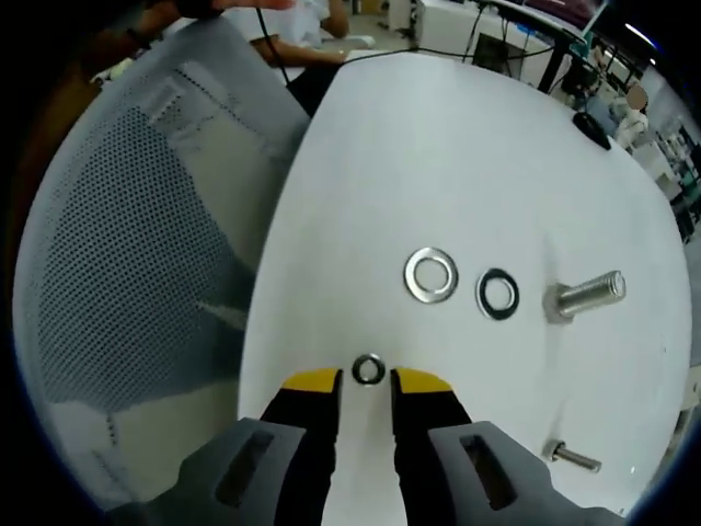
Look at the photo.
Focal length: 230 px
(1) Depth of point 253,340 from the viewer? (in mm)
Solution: 132 millimeters
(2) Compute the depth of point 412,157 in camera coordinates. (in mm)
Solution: 172 millimeters
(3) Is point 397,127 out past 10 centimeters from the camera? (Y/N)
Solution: Y
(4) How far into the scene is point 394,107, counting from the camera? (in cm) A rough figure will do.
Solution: 20 centimeters
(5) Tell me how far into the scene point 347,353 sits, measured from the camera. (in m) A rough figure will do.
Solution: 0.13 meters
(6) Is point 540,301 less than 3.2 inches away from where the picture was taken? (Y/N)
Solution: N
